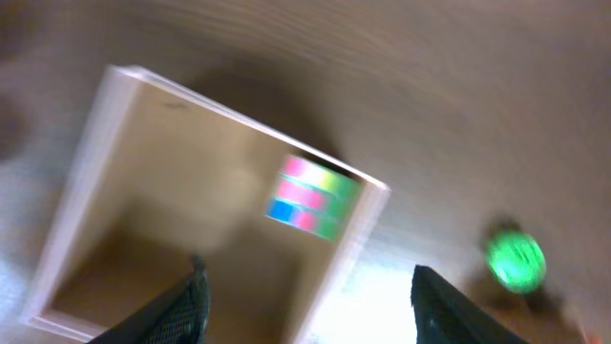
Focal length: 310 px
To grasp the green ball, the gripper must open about 2.1 inches.
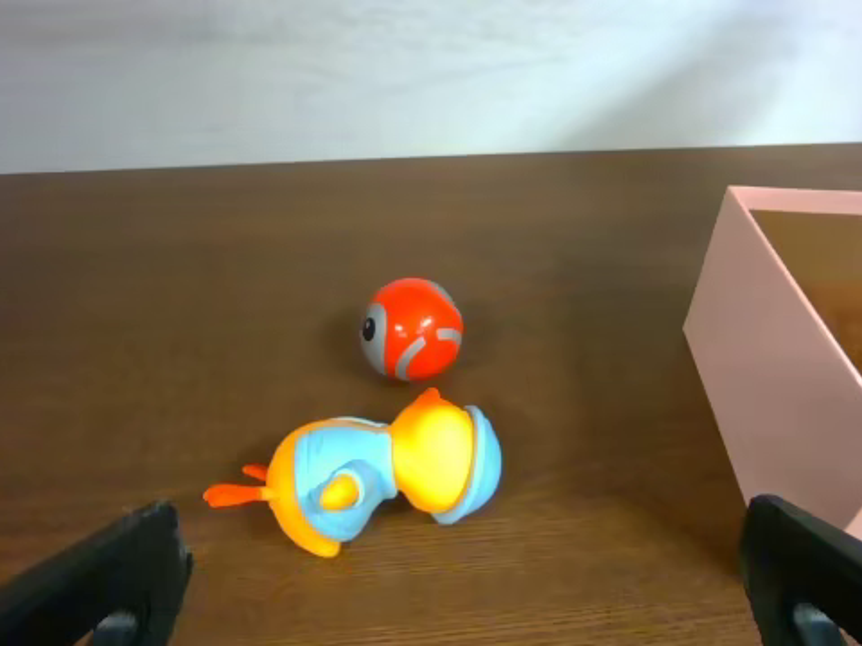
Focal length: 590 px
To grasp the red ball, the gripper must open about 2.2 inches.
